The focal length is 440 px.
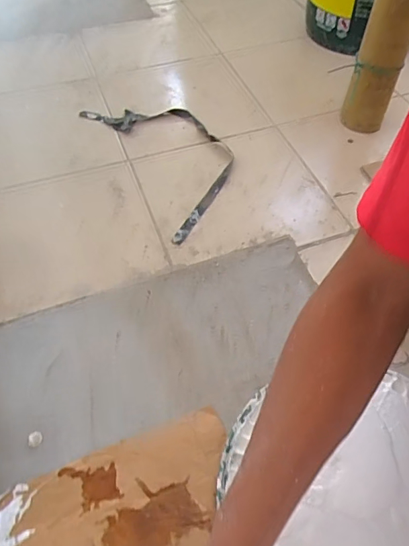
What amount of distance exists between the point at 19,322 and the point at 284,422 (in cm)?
43.1

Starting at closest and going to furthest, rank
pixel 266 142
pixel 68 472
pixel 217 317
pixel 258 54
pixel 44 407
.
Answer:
pixel 68 472 < pixel 44 407 < pixel 217 317 < pixel 266 142 < pixel 258 54

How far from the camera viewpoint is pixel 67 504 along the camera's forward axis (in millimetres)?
490

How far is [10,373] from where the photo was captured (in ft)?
1.91

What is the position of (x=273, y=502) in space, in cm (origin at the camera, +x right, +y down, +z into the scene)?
(5.0, 16.5, 32.3)

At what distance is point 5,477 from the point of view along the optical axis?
50.9cm

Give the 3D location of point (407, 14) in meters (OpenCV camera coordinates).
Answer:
(0.322, -0.410, 0.662)

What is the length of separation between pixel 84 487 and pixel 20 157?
2.031ft

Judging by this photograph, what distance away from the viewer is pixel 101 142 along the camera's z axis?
0.87 m

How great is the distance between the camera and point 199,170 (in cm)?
80.9

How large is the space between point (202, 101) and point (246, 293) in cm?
47.9

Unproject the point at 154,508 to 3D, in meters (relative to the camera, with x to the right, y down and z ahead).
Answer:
(-0.053, 0.250, 0.484)

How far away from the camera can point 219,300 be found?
641 mm

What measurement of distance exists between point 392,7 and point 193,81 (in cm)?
44.6

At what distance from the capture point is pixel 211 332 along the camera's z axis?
24.13 inches

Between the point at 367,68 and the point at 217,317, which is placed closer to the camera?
the point at 217,317

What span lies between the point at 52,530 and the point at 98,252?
0.37 meters

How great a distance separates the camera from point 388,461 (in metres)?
0.49

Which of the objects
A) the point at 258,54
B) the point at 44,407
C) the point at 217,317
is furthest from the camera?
the point at 258,54

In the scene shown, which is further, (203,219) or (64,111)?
(64,111)

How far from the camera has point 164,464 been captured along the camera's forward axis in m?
0.51

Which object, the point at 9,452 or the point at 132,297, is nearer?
the point at 9,452

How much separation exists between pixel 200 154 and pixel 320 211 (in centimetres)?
26.2
